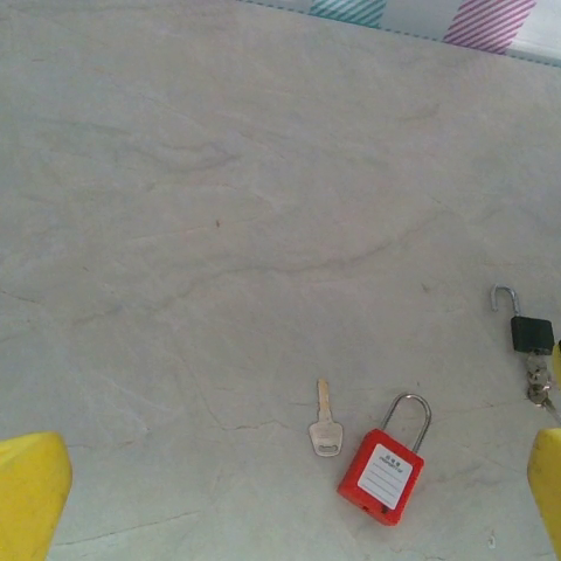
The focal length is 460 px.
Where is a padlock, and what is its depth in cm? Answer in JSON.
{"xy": [380, 478], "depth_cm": 28.6}
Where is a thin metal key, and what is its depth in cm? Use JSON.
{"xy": [326, 433], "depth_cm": 31.2}
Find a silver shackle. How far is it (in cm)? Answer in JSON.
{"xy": [403, 396], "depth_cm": 33.4}
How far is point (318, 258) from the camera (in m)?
0.38
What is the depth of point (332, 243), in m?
0.39
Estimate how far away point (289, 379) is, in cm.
32.5
